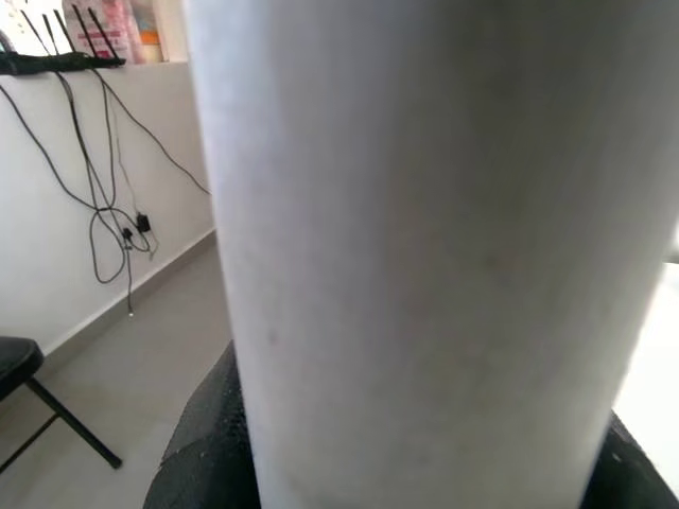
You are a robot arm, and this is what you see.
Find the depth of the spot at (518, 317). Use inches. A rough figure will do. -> about 2 inches
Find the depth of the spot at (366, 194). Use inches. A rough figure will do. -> about 2 inches
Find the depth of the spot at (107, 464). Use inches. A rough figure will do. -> about 36 inches
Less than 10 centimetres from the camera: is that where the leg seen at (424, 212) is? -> yes
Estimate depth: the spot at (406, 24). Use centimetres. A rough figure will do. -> about 4 centimetres
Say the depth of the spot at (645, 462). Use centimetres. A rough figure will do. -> about 6 centimetres
